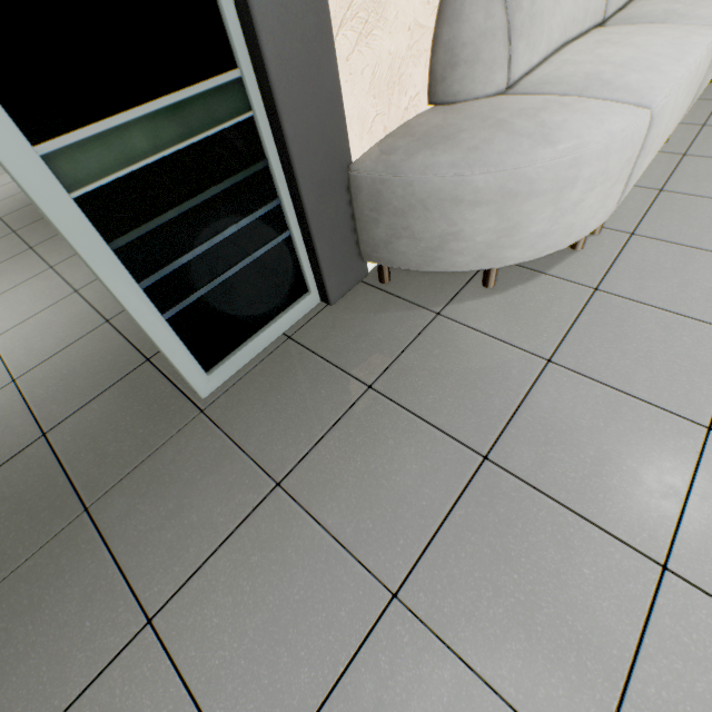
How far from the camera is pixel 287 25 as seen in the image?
106 cm

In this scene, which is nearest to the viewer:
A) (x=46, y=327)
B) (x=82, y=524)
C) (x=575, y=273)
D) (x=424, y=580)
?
(x=424, y=580)

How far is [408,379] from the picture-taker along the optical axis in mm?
1433

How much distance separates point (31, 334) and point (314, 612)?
7.14ft

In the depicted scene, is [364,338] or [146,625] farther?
[364,338]

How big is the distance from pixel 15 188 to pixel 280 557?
4923 mm

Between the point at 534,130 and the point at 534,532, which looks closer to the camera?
the point at 534,532

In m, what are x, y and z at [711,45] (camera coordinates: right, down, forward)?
(1.75, -1.53, 1.76)

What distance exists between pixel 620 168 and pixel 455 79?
0.77 metres

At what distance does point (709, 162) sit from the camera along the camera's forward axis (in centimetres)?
212

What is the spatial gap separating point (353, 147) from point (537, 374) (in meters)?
1.19

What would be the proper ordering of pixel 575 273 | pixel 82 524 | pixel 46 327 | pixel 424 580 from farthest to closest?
1. pixel 46 327
2. pixel 575 273
3. pixel 82 524
4. pixel 424 580

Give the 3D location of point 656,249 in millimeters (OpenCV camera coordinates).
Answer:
(1444, -510, 1708)

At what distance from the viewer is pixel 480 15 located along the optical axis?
4.64 ft

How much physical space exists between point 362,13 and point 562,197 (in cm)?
97

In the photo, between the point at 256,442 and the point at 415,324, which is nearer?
the point at 256,442

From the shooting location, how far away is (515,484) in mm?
1115

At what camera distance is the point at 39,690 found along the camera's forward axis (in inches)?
37.7

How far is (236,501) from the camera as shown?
121cm

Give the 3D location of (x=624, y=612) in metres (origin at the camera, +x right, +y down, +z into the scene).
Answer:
(0.67, 0.64, 0.88)

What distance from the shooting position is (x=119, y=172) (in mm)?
983

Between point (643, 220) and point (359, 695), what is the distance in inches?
93.1

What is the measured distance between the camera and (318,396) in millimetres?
1444
